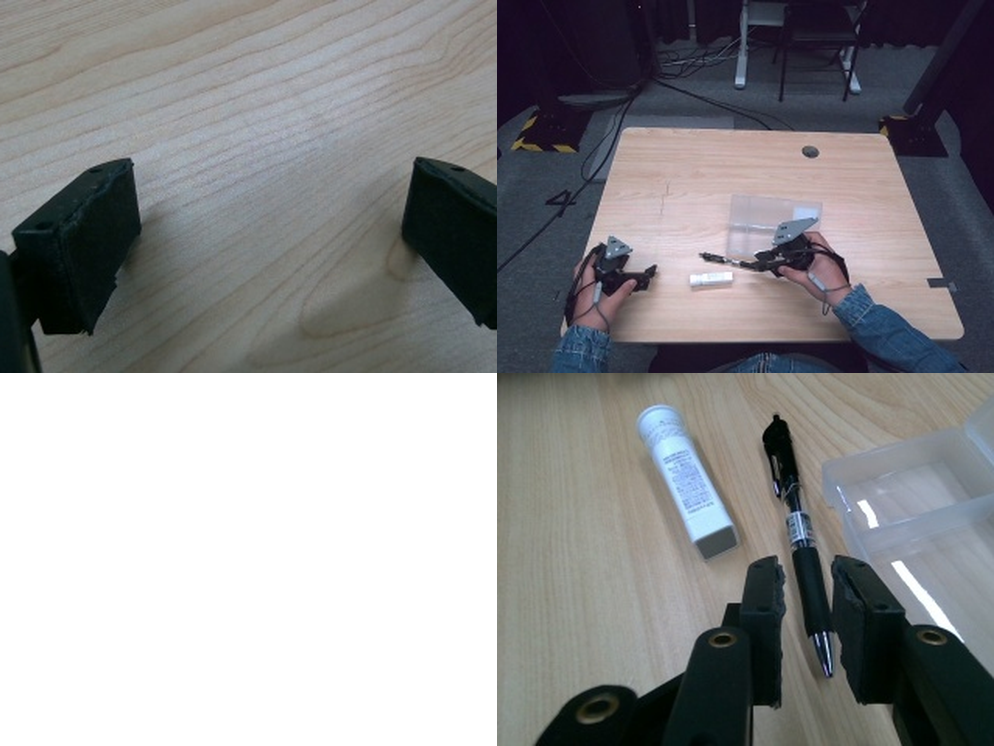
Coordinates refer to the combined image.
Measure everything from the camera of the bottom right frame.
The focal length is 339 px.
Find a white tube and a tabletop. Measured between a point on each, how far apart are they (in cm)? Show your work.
White tube: at (686, 482), depth ≈ 15.7 cm
Tabletop: at (566, 607), depth ≈ 15.5 cm
Gap in the image plane ≈ 8.0 cm
Depth gap = 15.7 - 15.5 = 0.2 cm
Total distance = sqrt(gap in the image plane^2 + depth gap^2) = sqrt(8.0^2 + 0.2^2) = 8.0 cm
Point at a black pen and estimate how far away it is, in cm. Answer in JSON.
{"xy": [802, 548], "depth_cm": 14.1}
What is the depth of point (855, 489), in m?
0.17
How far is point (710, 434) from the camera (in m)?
0.20
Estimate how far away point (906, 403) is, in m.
0.20
